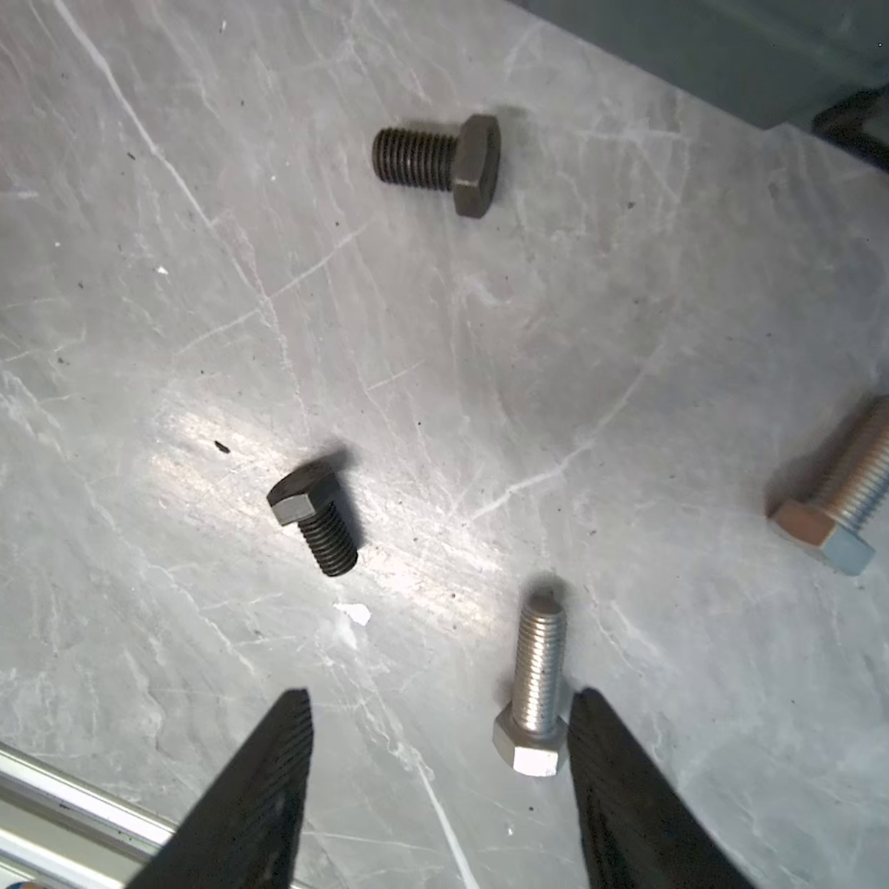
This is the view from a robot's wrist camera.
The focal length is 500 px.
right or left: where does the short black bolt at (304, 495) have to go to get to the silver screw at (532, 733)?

right

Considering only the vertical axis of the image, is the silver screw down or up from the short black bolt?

down

